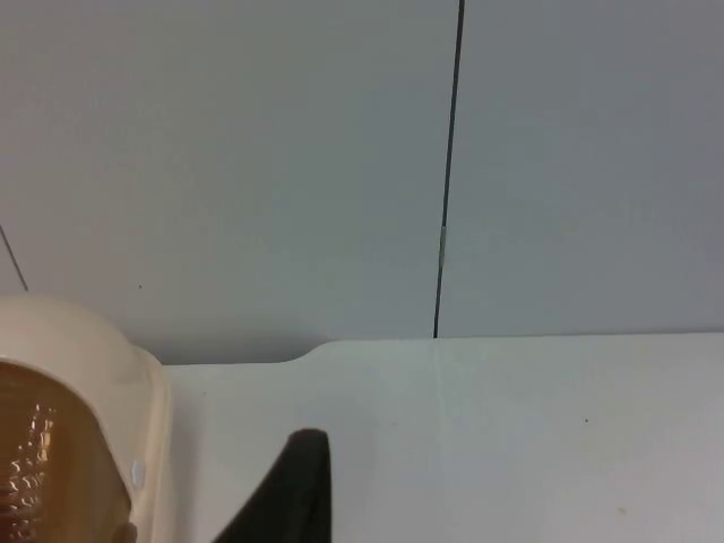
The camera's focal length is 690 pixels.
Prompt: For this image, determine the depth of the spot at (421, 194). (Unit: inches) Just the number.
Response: 23.2

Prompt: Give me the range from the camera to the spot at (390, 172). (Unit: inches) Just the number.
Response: 22.7

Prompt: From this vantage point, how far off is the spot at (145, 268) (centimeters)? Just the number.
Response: 64.3

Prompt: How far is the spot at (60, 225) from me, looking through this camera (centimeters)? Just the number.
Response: 61.0

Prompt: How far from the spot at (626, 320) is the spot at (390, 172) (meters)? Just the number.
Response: 0.302

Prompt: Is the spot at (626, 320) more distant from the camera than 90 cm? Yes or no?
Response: No

